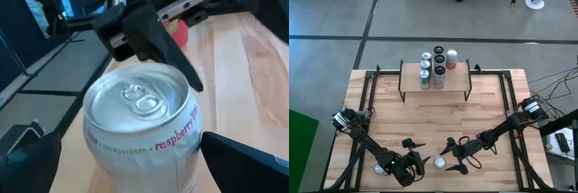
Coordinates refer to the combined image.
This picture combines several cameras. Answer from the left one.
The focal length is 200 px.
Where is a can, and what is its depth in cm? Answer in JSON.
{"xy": [139, 135], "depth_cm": 8.9}
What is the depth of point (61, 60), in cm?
234.9
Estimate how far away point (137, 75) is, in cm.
11.6
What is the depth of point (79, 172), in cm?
21.9
